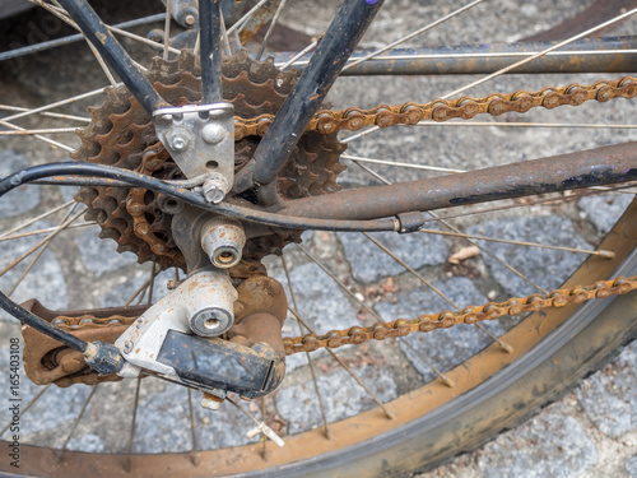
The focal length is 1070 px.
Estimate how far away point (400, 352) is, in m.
0.659
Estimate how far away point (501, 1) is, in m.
0.875
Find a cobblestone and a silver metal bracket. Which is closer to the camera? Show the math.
Cobblestone: pixel (441, 338), depth ≈ 66.1 cm
Silver metal bracket: pixel (181, 318), depth ≈ 45.8 cm
Depths: 45.8 < 66.1
Closer: silver metal bracket
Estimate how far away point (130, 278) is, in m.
0.684
